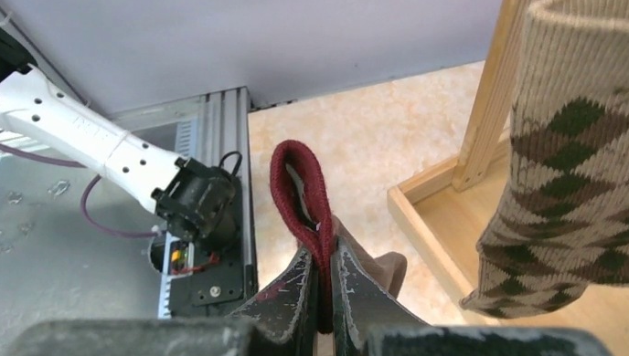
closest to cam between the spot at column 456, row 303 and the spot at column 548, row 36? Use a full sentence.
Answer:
Of the spot at column 456, row 303 and the spot at column 548, row 36, the lower depth value goes to the spot at column 548, row 36.
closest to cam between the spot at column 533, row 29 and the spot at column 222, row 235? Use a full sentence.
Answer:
Of the spot at column 533, row 29 and the spot at column 222, row 235, the lower depth value goes to the spot at column 533, row 29.
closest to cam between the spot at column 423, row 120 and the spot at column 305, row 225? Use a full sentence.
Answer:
Of the spot at column 423, row 120 and the spot at column 305, row 225, the lower depth value goes to the spot at column 305, row 225.
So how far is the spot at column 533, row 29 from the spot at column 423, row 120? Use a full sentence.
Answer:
Going straight from the spot at column 533, row 29 to the spot at column 423, row 120 covers 56.5 cm.
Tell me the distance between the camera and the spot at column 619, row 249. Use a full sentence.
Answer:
The distance between the lens and the spot at column 619, row 249 is 16.7 cm.
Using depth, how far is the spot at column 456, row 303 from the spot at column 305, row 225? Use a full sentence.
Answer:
The segment joining the spot at column 456, row 303 and the spot at column 305, row 225 has a length of 39.4 cm.
